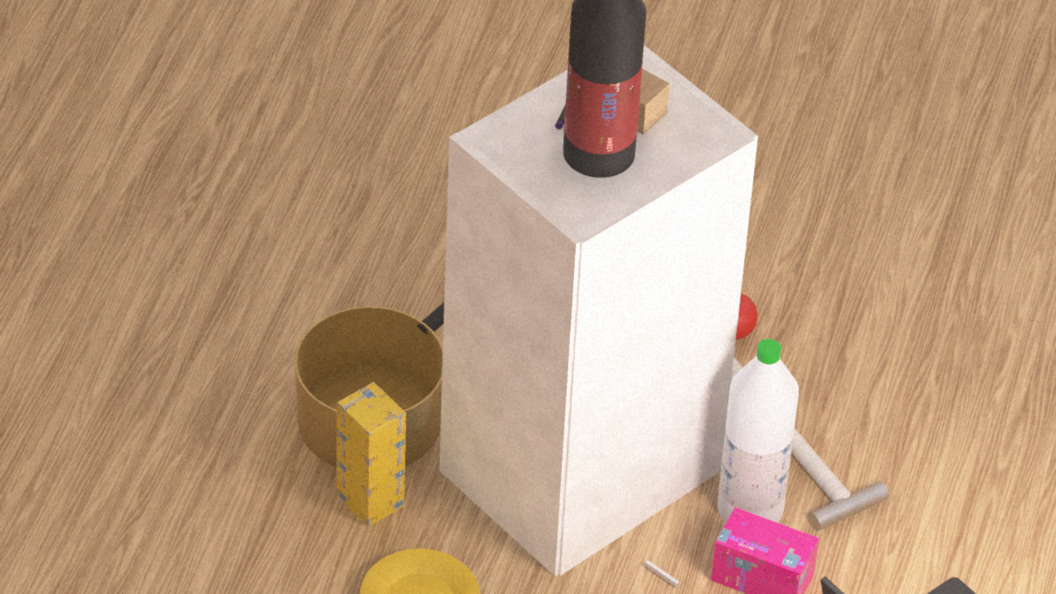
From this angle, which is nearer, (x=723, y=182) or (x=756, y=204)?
(x=723, y=182)

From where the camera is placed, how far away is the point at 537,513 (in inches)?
199.56

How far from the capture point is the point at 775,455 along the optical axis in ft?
16.640

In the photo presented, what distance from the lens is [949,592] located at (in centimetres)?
510.3

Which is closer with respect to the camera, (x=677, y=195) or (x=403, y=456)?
(x=677, y=195)

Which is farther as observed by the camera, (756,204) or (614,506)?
(756,204)

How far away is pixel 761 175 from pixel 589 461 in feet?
2.609

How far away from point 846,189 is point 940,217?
14.1 cm

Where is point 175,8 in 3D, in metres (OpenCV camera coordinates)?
(-0.522, -0.427, 5.835)

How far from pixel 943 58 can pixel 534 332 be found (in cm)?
121.1

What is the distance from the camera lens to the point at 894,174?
222.37 inches

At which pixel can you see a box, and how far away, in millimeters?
[763,556], 5047 millimeters

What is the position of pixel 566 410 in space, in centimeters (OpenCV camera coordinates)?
(4.8, 14.1, 488.0)

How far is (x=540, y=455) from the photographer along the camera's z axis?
16.362 feet

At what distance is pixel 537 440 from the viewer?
497.5 centimetres

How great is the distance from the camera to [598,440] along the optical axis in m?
4.974

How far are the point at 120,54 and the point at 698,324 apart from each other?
3.931 ft

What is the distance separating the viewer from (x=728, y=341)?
5.050m
